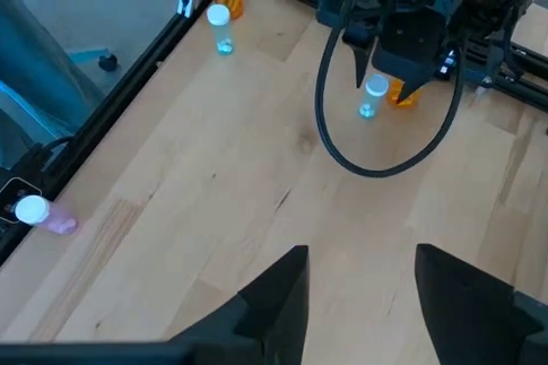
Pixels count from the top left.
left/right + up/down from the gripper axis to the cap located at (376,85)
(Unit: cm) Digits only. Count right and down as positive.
4.7, -3.2
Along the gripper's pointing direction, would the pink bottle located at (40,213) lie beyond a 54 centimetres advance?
no
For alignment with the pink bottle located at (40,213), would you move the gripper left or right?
left
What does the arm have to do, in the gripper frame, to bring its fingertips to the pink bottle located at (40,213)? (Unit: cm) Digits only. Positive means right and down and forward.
-29.0, 7.8, 22.6
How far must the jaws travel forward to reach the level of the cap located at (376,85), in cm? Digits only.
35.6
